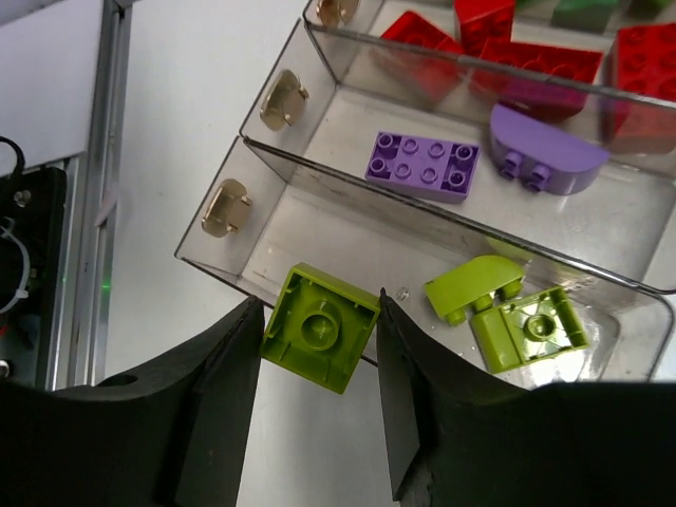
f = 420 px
Teleop here, how wide is the purple brick at (552,161) so I can set the jaws?
~3.6 centimetres
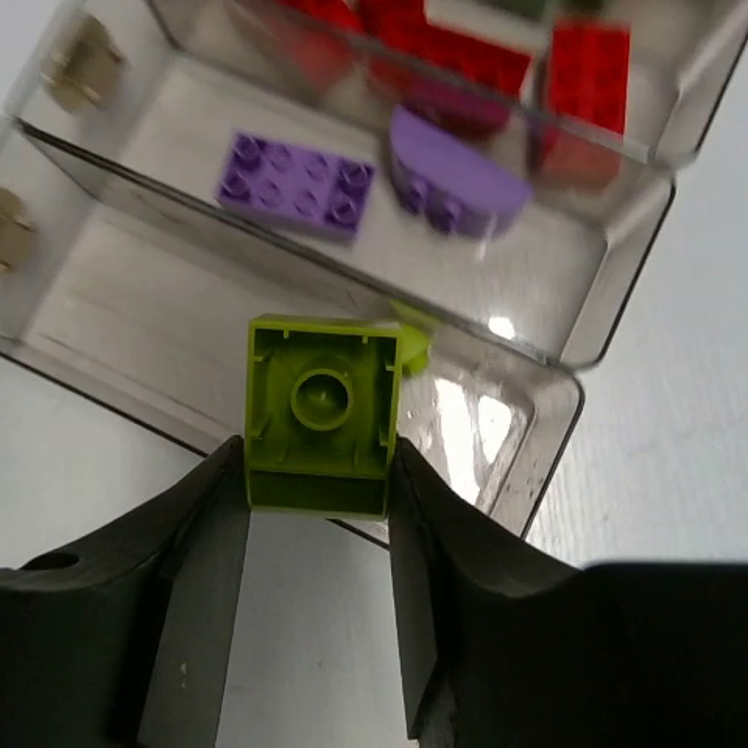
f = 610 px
Teleop here, how wide is the brass latch at (84,69) so I can set the jaws?
~3.5 centimetres
